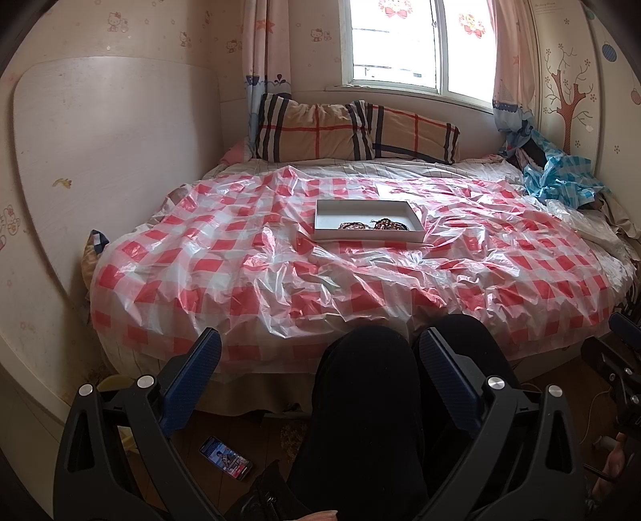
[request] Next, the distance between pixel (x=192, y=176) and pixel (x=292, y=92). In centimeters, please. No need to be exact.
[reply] My estimate is 77 centimeters.
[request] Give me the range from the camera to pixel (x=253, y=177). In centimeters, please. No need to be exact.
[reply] The camera is 104 centimeters from pixel (x=253, y=177).
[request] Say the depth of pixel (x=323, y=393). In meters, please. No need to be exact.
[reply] I'd say 0.26 meters.
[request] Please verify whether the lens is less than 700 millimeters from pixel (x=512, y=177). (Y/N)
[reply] N
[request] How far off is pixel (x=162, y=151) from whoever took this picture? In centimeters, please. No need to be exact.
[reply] 80 centimeters from the camera.
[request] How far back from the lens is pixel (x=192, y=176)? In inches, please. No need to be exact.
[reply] It's about 42 inches away.
